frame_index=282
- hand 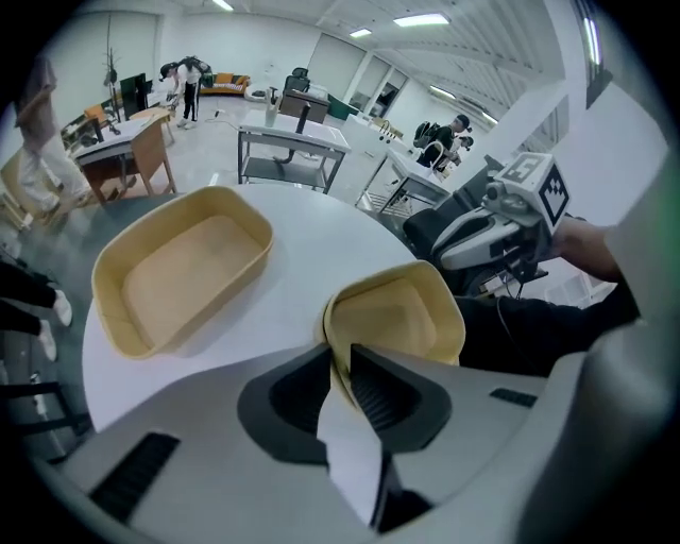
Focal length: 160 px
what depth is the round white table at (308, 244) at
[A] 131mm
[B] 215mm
[B] 215mm
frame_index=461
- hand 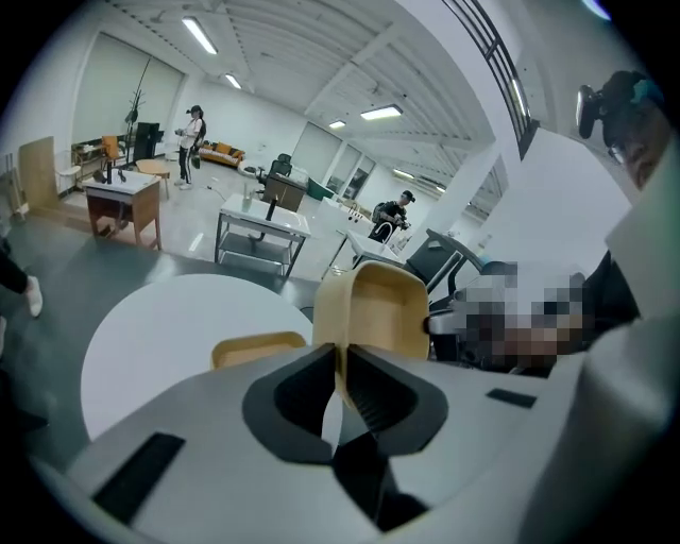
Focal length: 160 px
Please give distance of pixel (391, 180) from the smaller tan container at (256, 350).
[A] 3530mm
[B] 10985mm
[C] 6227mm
[C] 6227mm
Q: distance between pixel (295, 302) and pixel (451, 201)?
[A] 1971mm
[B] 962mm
[A] 1971mm
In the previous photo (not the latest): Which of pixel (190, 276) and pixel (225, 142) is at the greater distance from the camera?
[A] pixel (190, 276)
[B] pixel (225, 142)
[B] pixel (225, 142)
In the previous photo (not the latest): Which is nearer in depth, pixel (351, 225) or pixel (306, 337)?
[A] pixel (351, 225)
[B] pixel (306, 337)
[B] pixel (306, 337)
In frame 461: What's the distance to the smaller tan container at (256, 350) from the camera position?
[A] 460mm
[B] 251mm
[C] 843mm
[B] 251mm
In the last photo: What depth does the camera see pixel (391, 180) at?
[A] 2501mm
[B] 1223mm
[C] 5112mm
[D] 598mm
[C] 5112mm
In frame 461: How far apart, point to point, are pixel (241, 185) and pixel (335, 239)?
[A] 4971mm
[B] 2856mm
[B] 2856mm
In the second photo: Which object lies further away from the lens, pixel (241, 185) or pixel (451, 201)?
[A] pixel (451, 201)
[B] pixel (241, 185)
[B] pixel (241, 185)
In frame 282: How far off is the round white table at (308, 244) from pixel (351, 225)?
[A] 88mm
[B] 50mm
[A] 88mm
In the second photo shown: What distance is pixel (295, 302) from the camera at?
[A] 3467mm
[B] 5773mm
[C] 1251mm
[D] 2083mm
[C] 1251mm
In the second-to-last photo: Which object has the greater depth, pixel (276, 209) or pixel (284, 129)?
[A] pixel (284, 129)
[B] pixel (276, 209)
[A] pixel (284, 129)
